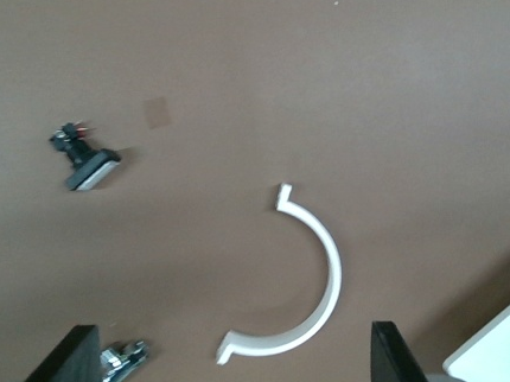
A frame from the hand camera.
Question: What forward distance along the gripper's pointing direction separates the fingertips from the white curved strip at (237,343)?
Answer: 29.7 cm.

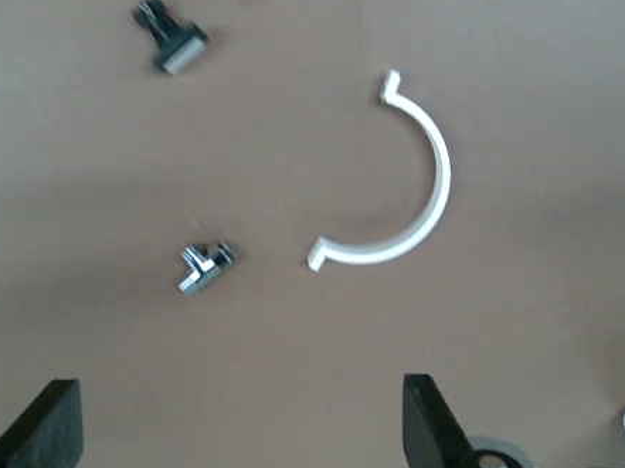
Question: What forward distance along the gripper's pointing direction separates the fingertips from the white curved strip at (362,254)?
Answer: 35.4 cm.

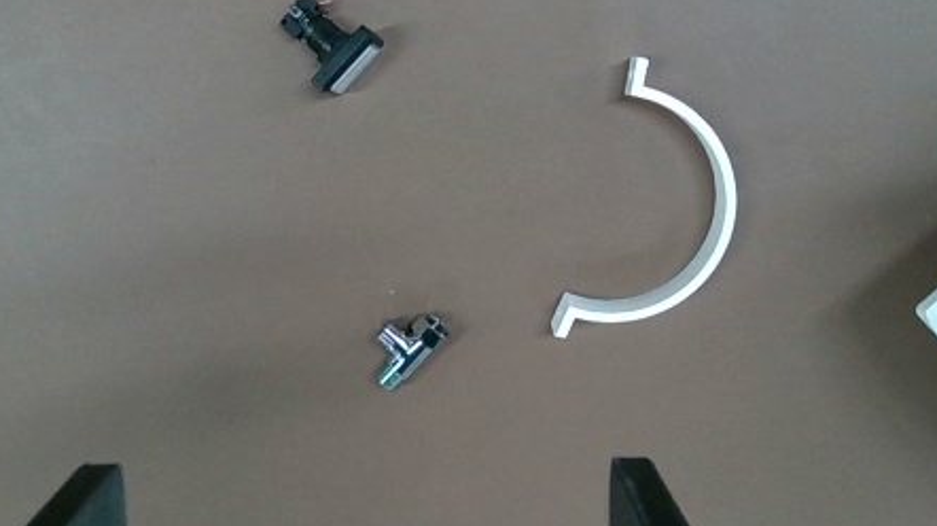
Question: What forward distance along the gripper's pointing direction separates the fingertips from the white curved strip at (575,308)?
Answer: 38.8 cm.

